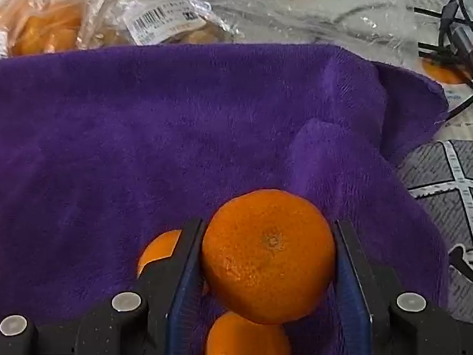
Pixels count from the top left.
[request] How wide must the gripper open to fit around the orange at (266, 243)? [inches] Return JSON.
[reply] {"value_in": 1.4}
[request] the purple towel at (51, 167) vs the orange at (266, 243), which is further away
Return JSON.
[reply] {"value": "purple towel"}
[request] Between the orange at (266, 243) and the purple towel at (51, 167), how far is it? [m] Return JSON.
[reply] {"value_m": 0.173}
